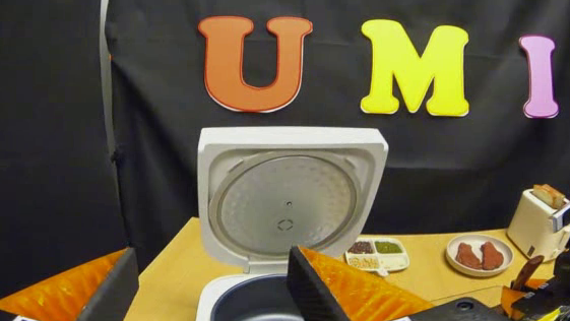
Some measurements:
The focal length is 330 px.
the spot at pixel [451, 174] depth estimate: 0.889 m
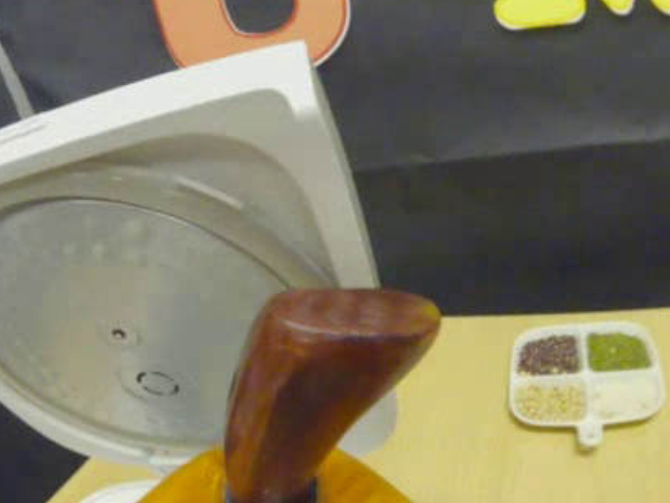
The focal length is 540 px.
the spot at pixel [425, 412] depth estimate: 0.526 m
